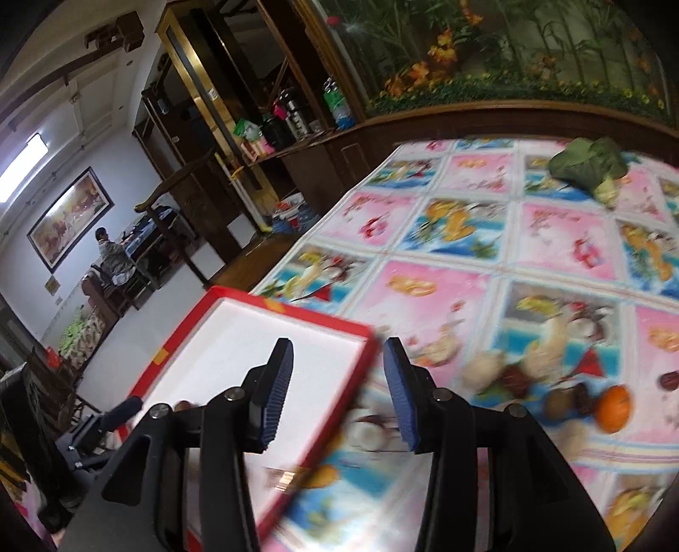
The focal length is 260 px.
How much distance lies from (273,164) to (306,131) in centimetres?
50.1

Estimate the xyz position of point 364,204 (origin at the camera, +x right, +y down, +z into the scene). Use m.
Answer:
(0.046, -0.124, 0.418)

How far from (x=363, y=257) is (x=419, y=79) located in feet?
3.735

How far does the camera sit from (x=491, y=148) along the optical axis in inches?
15.01

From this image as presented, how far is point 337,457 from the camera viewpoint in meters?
0.164

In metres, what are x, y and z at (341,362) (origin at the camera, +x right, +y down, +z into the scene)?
(0.004, 0.073, 0.223)

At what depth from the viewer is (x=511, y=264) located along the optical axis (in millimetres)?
220

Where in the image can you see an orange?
(613, 409)

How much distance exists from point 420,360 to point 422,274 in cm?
9.9

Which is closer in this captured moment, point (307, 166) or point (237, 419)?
point (237, 419)

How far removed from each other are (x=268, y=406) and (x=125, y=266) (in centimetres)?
389.6

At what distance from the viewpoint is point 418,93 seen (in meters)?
0.972

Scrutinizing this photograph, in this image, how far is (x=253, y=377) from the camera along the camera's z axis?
86mm

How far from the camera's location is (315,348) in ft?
0.799

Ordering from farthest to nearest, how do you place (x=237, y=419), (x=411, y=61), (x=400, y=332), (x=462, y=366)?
(x=411, y=61), (x=400, y=332), (x=462, y=366), (x=237, y=419)

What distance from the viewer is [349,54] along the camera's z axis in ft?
3.269

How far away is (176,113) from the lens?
2.535m

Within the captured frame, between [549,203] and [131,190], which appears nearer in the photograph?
[549,203]
